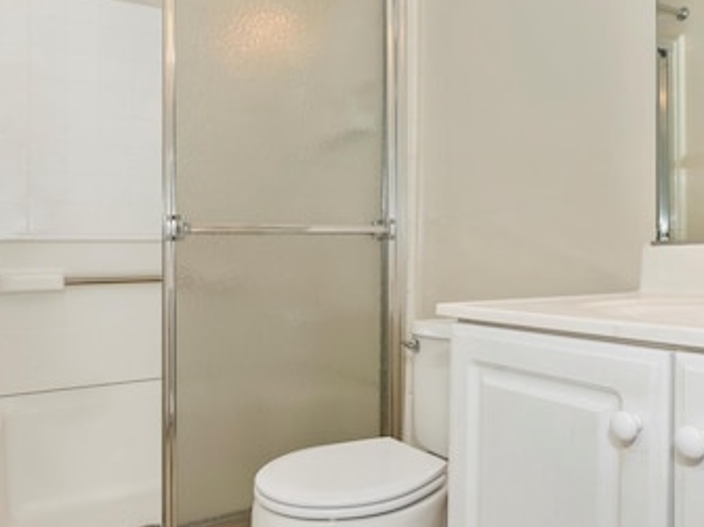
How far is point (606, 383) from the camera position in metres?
0.78

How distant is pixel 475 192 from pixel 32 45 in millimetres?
1914

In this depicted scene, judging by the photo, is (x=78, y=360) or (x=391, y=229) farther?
(x=78, y=360)

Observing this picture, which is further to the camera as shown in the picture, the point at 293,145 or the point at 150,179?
the point at 150,179

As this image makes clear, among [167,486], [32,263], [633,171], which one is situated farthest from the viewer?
[32,263]

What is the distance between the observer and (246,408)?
6.04ft

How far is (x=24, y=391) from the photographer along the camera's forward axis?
7.91 feet

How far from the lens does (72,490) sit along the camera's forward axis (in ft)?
7.61

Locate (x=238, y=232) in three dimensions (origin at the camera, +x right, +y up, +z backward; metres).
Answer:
(-0.33, 0.09, -1.80)

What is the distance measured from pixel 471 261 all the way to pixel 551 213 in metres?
0.33

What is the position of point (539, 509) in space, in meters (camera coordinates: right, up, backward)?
(0.27, -0.35, -0.87)

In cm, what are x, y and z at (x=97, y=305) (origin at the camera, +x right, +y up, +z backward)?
(-105, -17, -258)

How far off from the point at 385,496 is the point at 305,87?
123 centimetres

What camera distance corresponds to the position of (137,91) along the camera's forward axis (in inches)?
107

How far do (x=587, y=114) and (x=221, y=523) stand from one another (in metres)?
1.50

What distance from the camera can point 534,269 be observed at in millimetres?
1549

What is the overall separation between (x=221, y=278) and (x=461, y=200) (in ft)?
2.44

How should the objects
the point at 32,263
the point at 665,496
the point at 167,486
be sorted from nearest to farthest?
the point at 665,496
the point at 167,486
the point at 32,263

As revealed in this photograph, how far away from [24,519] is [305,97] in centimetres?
174

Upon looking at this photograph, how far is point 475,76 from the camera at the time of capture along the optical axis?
1762 mm

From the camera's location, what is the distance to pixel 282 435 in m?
1.89

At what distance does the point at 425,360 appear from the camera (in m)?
1.65
